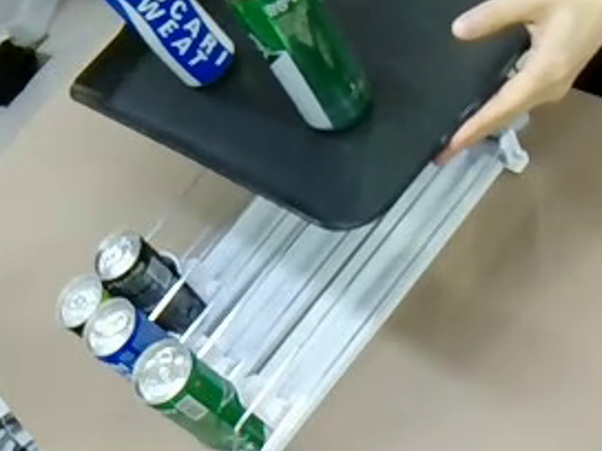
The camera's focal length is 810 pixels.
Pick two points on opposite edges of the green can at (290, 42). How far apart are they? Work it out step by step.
Actual size ≈ 5.0 cm
Edges: (265, 57), (331, 20)
Size in pixels = √((331 - 265)² + (57 - 20)²) = 76 px
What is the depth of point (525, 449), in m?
0.58
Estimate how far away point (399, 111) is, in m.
0.55
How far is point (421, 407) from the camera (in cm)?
63.9
